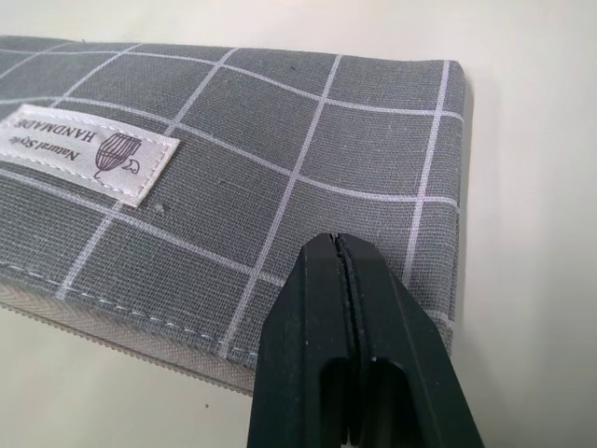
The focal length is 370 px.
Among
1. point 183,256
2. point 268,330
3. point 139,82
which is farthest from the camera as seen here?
point 139,82

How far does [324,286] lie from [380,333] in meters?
0.014

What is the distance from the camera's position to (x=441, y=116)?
0.399ft

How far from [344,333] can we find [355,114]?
0.087 meters

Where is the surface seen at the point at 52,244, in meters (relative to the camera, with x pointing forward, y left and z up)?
(0.090, 0.060, -0.005)

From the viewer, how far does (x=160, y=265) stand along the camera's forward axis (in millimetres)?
90

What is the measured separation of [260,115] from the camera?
0.404 feet

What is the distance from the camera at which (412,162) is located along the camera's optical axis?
0.369ft

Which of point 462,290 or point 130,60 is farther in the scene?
point 130,60

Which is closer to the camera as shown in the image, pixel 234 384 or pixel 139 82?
pixel 234 384

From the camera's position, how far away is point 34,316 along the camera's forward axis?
0.091 meters

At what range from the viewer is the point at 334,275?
0.242 feet

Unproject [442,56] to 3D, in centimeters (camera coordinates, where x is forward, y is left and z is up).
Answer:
(14.9, -6.0, 6.8)

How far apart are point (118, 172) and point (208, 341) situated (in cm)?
5.4

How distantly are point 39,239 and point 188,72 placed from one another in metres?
0.075

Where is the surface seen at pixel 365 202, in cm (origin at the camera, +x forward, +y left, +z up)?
(10.7, -2.1, 0.6)

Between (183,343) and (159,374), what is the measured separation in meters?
0.015

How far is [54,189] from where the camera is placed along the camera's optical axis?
98 mm

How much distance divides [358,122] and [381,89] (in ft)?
0.063

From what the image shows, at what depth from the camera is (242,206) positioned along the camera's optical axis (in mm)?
104

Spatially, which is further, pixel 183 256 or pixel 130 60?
pixel 130 60

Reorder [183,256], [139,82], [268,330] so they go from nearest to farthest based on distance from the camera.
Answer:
[268,330] → [183,256] → [139,82]

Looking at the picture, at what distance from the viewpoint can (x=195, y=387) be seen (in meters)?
0.087
